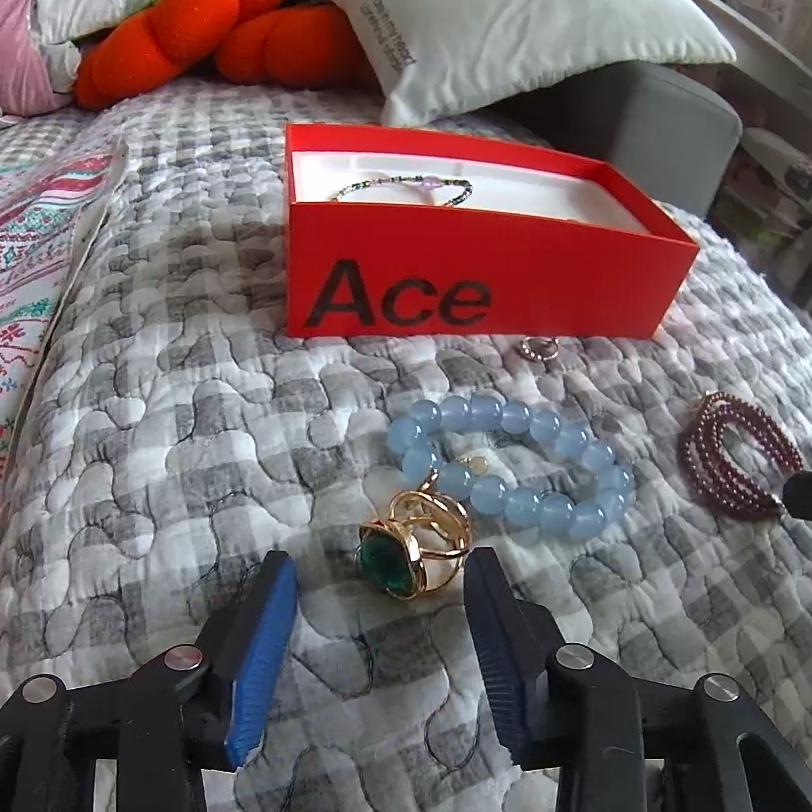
Ignore everything else; how wide is the green stone?
It measures about 0.015 metres.

what is distance of the red box to the camera
The red box sits about 0.168 metres away.

